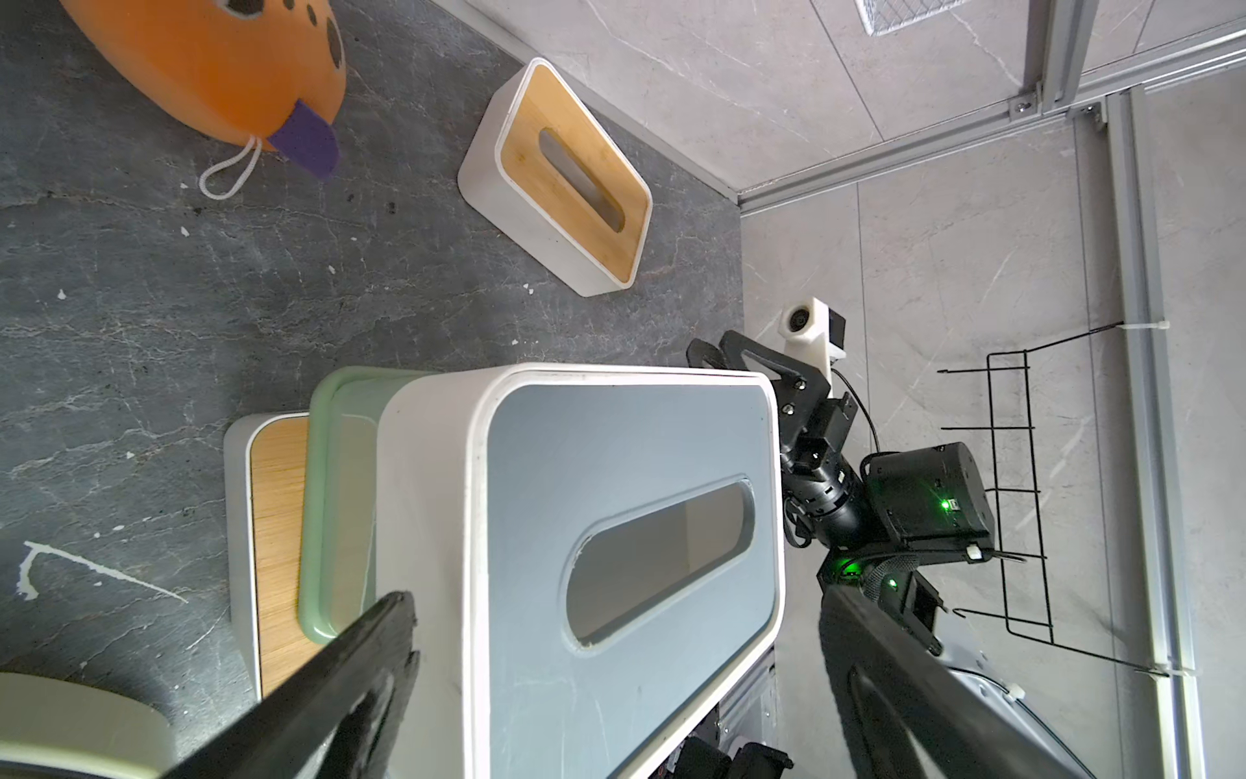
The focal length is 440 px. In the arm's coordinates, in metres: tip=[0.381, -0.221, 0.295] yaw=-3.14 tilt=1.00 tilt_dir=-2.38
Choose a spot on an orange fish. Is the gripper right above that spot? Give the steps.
Orange fish: pixel (240, 66)
Spot straight below the gripper: (536, 589)
Error right in the image ≈ -0.058 m
Error up in the image ≈ 0.199 m
Image right, in the arm's axes = (cos(yaw), sin(yaw)) = (cos(-3.14), sin(-3.14)) = (-1.000, -0.002)
Image up, in the arm's axes = (-sin(yaw), cos(yaw)) = (0.002, -1.000)
Move = error right × image right + error up × image up = -0.058 × (-1.000, -0.002) + 0.199 × (0.002, -1.000) = (0.058, -0.199) m
Goal = tip + move = (0.381, -0.221) + (0.058, -0.199) = (0.439, -0.420) m
Length of the move = √(0.058² + (-0.199)²) = 0.207 m
Lined up (within 0.02 m)? 0.207 ≥ 0.02, so no
